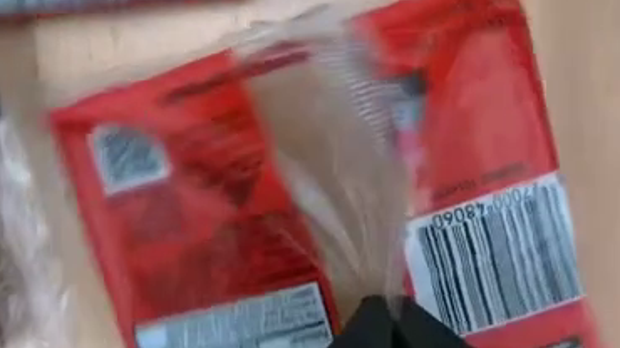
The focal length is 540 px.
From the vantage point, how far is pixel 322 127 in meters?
0.116

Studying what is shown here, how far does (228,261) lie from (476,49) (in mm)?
70

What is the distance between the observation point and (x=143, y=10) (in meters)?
0.117

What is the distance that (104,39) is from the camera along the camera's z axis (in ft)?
0.384

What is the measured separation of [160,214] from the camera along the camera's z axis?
0.114m

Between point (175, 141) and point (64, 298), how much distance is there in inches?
1.65

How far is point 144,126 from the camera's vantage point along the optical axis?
0.376 feet

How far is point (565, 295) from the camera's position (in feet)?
0.398

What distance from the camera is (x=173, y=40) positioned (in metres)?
0.118

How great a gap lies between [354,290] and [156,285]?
0.042 meters

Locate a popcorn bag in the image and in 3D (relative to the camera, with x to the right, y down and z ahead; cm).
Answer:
[329,238], at (0.4, 1.4, 11.5)

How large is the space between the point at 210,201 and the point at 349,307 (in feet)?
0.122

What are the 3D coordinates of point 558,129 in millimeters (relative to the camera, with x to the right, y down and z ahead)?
(60, -11, 128)

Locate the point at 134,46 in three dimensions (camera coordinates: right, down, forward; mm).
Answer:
(-36, -26, 117)

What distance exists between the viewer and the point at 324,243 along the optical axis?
0.115 m
